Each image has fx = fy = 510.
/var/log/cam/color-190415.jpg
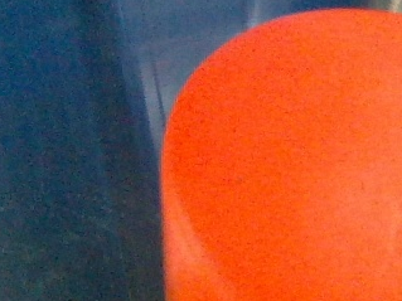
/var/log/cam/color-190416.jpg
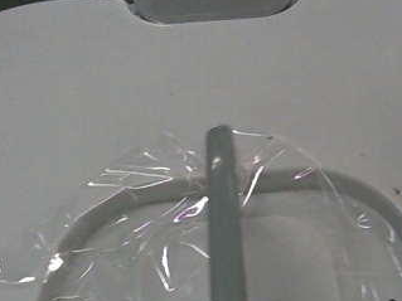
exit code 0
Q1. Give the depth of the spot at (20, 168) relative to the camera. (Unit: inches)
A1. 6.0

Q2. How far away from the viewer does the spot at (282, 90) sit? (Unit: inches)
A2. 6.3

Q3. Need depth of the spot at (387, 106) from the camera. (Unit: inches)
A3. 6.0

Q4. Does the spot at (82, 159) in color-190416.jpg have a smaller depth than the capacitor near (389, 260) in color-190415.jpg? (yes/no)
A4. No.

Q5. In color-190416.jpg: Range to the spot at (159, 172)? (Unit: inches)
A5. 5.6

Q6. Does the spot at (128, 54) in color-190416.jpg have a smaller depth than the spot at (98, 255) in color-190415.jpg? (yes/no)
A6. No.

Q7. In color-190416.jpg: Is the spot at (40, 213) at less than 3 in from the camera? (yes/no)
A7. No.

